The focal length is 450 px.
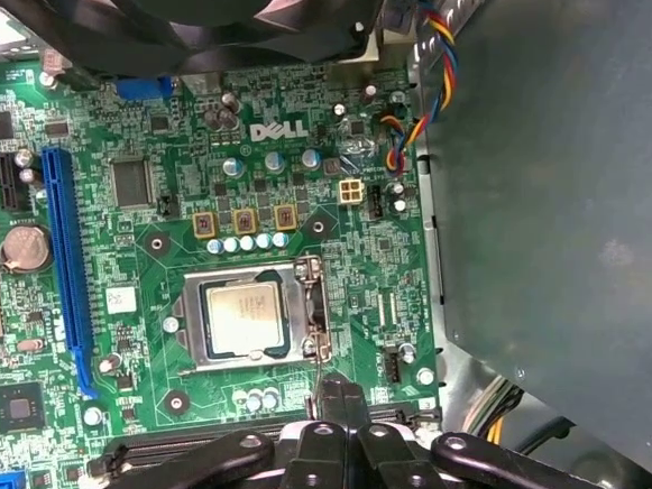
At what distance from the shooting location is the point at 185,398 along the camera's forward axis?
20.5cm

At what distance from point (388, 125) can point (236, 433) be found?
6.00 inches

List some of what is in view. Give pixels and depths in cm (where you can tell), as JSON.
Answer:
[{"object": "thin metal lever", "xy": [320, 365], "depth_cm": 20.6}, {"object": "green motherboard", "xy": [166, 139], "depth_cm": 20.4}, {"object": "fan", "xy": [245, 20]}, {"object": "cpu", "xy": [247, 322], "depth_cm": 20.1}]

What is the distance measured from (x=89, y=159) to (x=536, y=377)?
0.202m

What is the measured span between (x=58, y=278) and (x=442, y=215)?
17.6cm

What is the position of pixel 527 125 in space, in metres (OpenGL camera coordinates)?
(0.058, 0.034, -0.128)

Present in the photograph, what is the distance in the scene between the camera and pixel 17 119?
20.0cm

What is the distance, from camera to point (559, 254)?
0.118 meters

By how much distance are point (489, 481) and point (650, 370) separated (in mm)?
40

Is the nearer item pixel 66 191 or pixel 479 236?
pixel 479 236

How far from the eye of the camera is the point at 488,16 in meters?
0.145

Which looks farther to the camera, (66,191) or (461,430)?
(461,430)

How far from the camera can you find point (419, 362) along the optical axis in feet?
0.693

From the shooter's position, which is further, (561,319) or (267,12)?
(267,12)

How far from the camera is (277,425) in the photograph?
8.14 inches

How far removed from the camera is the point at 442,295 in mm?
220

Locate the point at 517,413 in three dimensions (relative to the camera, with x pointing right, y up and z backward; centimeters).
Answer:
(9.9, -8.7, -22.5)

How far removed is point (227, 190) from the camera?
20.6cm
